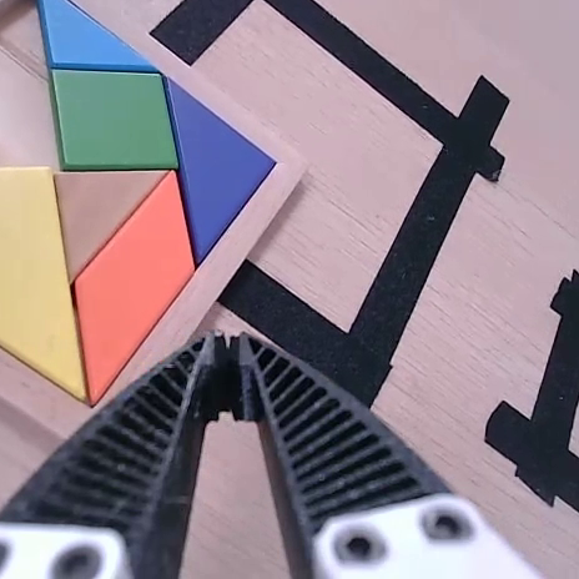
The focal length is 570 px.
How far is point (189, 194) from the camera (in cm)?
18.3
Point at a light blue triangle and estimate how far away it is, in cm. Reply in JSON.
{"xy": [77, 43], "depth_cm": 18.8}
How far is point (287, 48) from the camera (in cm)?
23.1
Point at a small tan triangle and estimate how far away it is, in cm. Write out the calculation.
Pixel: (97, 201)
Edges: (58, 173), (119, 226)
Apparent size = √((119 − 58)² + (226 − 173)²) = 81 px
True size ≈ 2.4 cm
Distance = focal length × true size ÷ apparent size = 570 × 2.4 ÷ 81 = 16.9 cm
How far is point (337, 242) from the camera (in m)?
0.208
